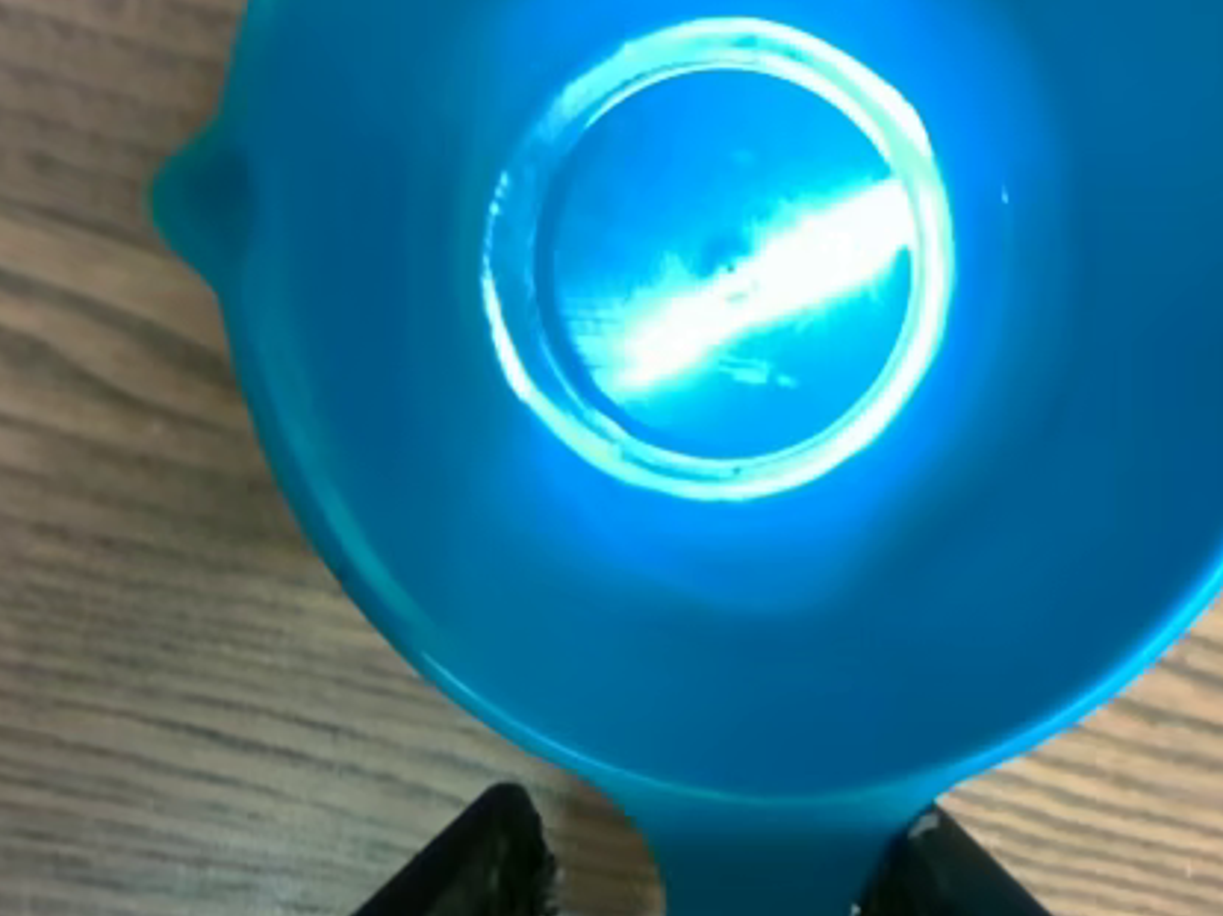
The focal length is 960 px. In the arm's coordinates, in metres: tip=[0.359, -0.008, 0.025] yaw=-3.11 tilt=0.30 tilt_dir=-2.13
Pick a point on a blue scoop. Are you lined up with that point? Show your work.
Blue scoop: pixel (800, 307)
Going straight down, the gripper lands at: (713, 838)
Offset right in the picture ≈ 0.015 m
Offset up in the picture ≈ 0.052 m
Picture right, in the arm's axes = (cos(yaw), sin(yaw)) = (cos(-3.11), sin(-3.11)) = (-1.000, -0.032)
Picture up, in the arm's axes = (-sin(yaw), cos(yaw)) = (0.032, -1.000)
Move = offset right × picture right + offset up × picture up = 0.015 × (-1.000, -0.032) + 0.052 × (0.032, -1.000) = (-0.013, -0.052) m
Goal = tip + move = (0.359, -0.008) + (-0.013, -0.052) = (0.346, -0.060) m
Distance to move = √((-0.013)² + (-0.052)²) = 0.054 m
Lined up (within 0.02 m)? 0.054 ≥ 0.02, so no
